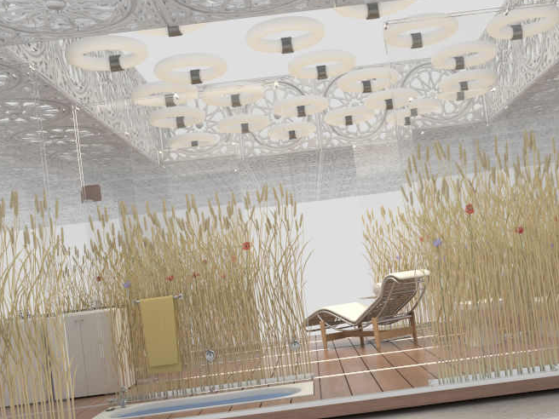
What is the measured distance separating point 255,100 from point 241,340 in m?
2.09

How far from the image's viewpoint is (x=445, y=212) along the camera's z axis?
5274mm

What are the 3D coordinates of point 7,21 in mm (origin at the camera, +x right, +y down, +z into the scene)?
(-1794, -1236, 5190)

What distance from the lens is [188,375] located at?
648 cm

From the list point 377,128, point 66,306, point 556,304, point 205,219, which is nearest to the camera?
point 556,304

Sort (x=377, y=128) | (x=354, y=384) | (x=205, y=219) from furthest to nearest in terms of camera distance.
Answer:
(x=377, y=128) → (x=205, y=219) → (x=354, y=384)

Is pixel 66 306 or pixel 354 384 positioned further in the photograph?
pixel 66 306

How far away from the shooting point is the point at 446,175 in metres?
5.30

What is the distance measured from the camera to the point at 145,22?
547 cm

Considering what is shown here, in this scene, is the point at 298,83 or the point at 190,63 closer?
the point at 190,63

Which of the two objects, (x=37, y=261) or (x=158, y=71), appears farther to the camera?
(x=158, y=71)

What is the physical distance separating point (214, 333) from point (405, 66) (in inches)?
109

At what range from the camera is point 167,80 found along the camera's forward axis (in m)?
7.71

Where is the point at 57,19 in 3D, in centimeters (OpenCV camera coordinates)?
(-159, -136, 562)

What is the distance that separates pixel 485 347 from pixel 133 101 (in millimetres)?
3643

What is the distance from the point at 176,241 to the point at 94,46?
1.77m

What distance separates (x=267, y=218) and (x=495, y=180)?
6.90 ft

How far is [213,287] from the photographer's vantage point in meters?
6.54

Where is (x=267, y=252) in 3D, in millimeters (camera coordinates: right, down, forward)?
(-106, 374, 6547)

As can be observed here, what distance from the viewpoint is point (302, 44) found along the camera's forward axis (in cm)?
710

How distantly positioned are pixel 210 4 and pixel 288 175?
1.79 metres

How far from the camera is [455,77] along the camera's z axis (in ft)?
17.6

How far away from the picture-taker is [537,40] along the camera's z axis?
536 cm
